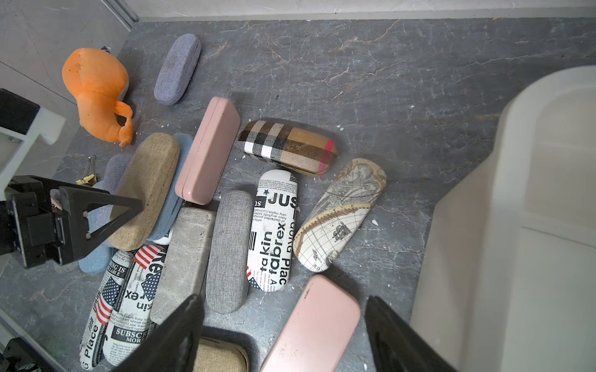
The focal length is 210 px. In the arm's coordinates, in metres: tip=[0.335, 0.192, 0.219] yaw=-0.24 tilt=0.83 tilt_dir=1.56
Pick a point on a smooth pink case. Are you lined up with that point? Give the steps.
Smooth pink case: at (205, 161)
Spot straight below the gripper: (322, 280)
Error right in the image ≈ -0.162 m
Error up in the image ≈ 0.151 m
Image right, in the arm's axes = (cos(yaw), sin(yaw)) = (cos(-0.24), sin(-0.24)) = (0.971, -0.238)
Image up, in the arm's axes = (-sin(yaw), cos(yaw)) = (0.238, 0.971)
Move = error right × image right + error up × image up = -0.162 × (0.971, -0.238) + 0.151 × (0.238, 0.971) = (-0.121, 0.185) m
Goal = tip + move = (0.335, 0.192) + (-0.121, 0.185) = (0.214, 0.377) m
Distance to move = √((-0.121)² + 0.185²) = 0.221 m
Lined up (within 0.02 m)? 0.221 ≥ 0.02, so no
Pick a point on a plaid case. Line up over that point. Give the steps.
Plaid case: at (301, 150)
Spot straight below the gripper: (322, 280)
Error right in the image ≈ -0.021 m
Error up in the image ≈ 0.162 m
Image right, in the arm's axes = (cos(yaw), sin(yaw)) = (cos(-0.24), sin(-0.24)) = (0.971, -0.238)
Image up, in the arm's axes = (-sin(yaw), cos(yaw)) = (0.238, 0.971)
Move = error right × image right + error up × image up = -0.021 × (0.971, -0.238) + 0.162 × (0.238, 0.971) = (0.018, 0.162) m
Goal = tip + move = (0.335, 0.192) + (0.018, 0.162) = (0.353, 0.354) m
Distance to move = √(0.018² + 0.162²) = 0.163 m
Lined up before moving (within 0.02 m)? 0.163 ≥ 0.02, so no
